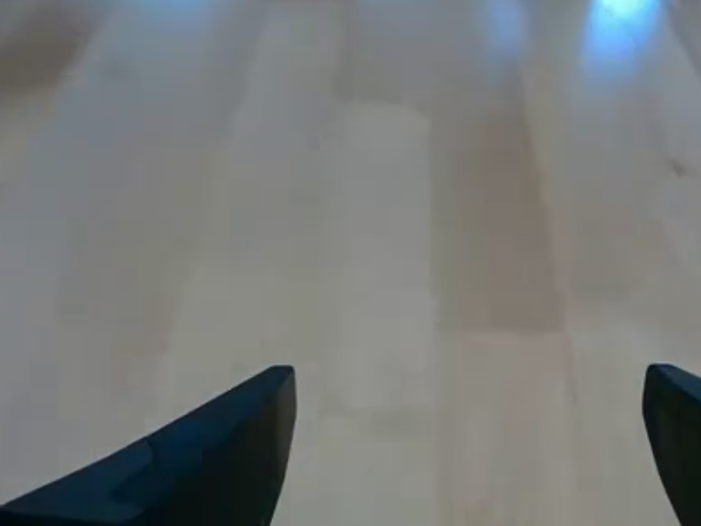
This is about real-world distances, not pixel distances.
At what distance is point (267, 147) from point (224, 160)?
0.066ft

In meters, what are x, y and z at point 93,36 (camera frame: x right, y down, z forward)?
(-0.140, -0.124, 0.339)

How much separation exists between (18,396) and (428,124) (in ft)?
0.654

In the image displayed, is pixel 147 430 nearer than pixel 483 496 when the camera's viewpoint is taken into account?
No

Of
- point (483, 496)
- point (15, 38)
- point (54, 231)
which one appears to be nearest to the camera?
point (483, 496)

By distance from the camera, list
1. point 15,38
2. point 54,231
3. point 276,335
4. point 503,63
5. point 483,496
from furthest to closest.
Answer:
point 15,38
point 503,63
point 54,231
point 276,335
point 483,496

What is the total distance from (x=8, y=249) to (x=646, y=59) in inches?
12.52

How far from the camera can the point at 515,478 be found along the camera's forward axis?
0.559 feet

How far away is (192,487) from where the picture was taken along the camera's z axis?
0.224 feet

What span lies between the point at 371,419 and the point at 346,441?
11 mm

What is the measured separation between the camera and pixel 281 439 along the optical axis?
9.7cm

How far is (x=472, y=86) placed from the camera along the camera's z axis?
29.4cm

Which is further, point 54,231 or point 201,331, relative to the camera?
point 54,231

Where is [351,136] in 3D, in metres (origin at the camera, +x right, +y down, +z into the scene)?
(0.001, -0.059, 0.275)

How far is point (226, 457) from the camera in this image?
3.03 inches

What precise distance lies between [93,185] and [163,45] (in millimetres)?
107

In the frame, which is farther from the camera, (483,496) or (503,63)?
(503,63)

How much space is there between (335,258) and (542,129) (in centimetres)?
12.2

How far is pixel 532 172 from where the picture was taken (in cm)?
25.3

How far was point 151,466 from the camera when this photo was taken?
0.068 meters

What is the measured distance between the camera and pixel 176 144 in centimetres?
27.9

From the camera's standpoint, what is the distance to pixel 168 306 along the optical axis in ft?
0.723

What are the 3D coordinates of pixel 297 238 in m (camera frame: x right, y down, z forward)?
(-0.020, -0.009, 0.237)
